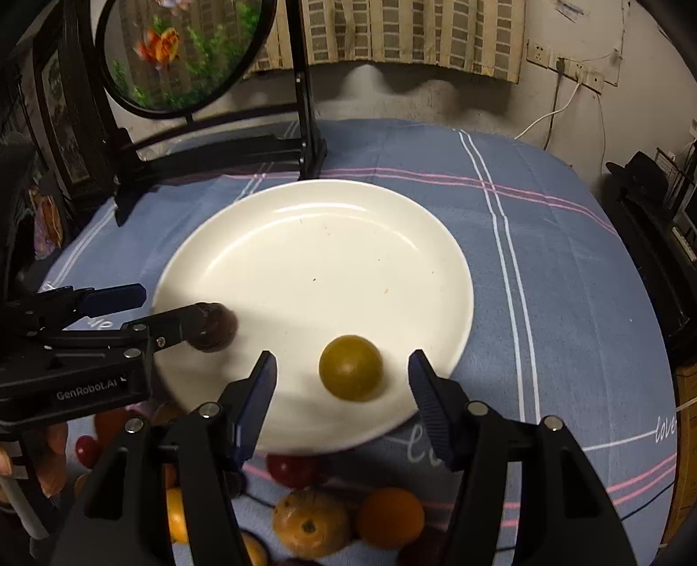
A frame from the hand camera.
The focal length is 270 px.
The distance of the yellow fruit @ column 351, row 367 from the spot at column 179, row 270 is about 183 mm.
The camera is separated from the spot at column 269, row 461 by 129 mm.
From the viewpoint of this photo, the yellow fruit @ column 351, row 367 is 145 mm away.
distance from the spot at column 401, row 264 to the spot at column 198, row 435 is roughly 200 mm
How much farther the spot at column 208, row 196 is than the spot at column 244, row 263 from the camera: 89 mm.
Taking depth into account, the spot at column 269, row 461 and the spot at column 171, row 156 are 434 mm apart.
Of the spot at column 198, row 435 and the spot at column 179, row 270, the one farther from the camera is the spot at column 179, row 270.
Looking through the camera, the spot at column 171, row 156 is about 333 mm away.
